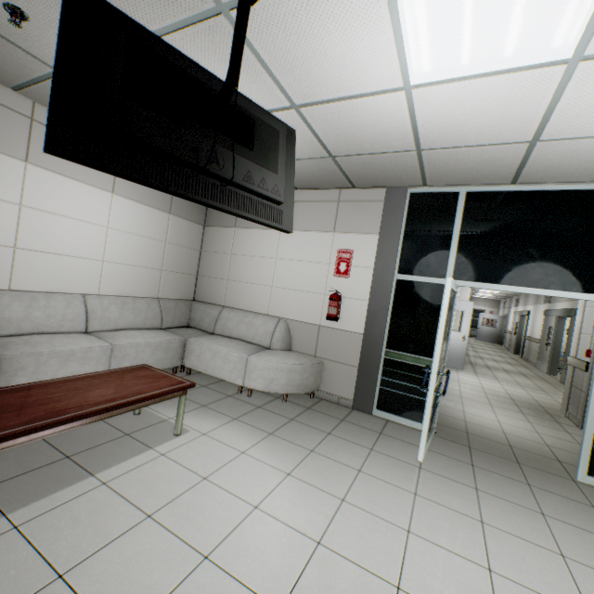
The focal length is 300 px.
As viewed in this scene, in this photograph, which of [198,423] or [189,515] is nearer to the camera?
[189,515]

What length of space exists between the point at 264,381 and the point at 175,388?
5.13 feet

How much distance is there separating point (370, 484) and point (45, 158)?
199 inches

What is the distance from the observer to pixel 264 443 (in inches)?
120

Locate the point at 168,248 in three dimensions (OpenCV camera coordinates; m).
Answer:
(-2.29, -0.87, 5.28)

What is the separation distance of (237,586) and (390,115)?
11.7ft

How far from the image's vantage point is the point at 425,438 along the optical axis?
3.14 metres

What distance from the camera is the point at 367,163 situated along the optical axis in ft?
12.1

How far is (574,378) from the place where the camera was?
18.3 ft

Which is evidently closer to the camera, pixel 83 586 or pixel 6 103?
pixel 83 586

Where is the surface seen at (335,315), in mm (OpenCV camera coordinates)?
(579, 272, 4465)

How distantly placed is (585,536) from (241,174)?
12.6ft

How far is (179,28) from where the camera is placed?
209cm

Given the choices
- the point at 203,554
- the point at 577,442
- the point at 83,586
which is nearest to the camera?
the point at 83,586

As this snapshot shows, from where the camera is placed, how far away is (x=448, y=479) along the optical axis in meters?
2.91

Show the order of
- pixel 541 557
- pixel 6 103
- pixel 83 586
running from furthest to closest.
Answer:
pixel 6 103, pixel 541 557, pixel 83 586

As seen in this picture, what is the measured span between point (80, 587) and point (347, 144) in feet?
13.0

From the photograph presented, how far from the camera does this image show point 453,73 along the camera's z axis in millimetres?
2109

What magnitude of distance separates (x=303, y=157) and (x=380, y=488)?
3.70m

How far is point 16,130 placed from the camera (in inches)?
131

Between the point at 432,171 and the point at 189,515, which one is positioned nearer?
the point at 189,515

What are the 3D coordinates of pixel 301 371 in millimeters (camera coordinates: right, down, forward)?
(60, 1065, 4234)

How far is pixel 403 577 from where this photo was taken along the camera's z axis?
1.78 metres
